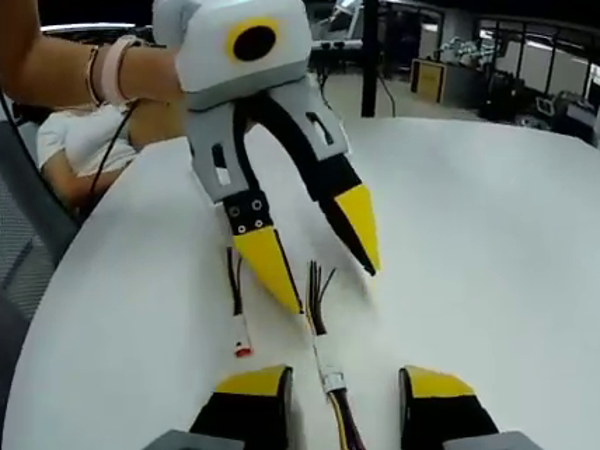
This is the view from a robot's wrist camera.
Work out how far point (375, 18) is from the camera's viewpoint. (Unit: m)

Approximately 0.453 m.

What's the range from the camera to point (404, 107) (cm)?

Approximately 336.1 cm.

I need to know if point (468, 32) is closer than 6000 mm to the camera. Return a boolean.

True

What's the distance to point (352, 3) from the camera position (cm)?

Approximately 46.0 cm.

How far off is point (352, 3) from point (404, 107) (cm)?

Approximately 331.5 cm.

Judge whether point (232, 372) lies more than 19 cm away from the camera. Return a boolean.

False

